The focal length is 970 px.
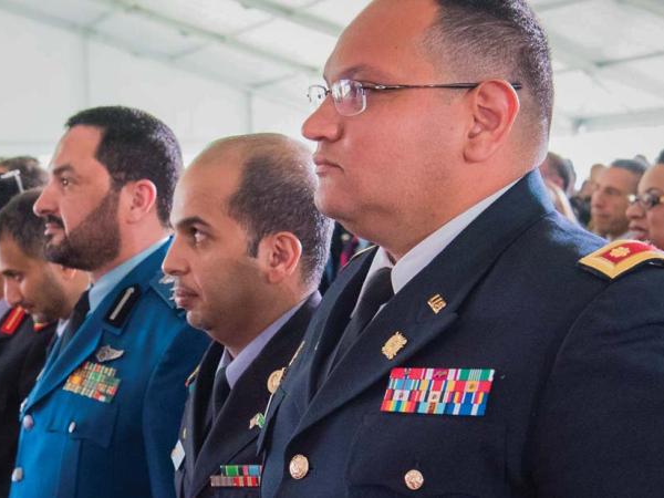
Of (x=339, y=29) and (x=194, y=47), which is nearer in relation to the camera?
(x=339, y=29)

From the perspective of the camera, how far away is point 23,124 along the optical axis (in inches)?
748

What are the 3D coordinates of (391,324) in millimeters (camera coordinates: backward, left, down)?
(-1252, -75, 97)

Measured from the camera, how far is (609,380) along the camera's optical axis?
1047mm

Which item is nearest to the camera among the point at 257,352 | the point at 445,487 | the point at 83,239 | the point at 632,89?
the point at 445,487

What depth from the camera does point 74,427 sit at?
7.21 ft

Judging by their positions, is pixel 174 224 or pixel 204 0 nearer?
pixel 174 224

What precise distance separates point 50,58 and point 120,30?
1647mm

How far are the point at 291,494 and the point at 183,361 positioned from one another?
1013 mm

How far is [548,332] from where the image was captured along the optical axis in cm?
111

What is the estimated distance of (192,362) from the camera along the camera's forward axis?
7.44 ft

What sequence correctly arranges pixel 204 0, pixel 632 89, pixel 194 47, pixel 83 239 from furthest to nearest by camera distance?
1. pixel 194 47
2. pixel 204 0
3. pixel 632 89
4. pixel 83 239

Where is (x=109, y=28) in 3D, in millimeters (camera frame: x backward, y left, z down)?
(-18866, 4412, -4370)

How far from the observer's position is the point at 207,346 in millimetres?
2290

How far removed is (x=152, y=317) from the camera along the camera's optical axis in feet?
7.64

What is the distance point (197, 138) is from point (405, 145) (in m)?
18.8

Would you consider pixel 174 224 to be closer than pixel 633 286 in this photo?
No

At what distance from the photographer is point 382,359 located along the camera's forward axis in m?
1.21

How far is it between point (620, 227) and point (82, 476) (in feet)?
10.1

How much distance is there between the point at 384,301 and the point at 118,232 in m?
1.37

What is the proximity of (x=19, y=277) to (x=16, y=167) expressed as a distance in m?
1.67

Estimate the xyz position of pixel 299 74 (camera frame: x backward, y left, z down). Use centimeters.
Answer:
(-1763, 60, -317)

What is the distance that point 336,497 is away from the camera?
47.5 inches
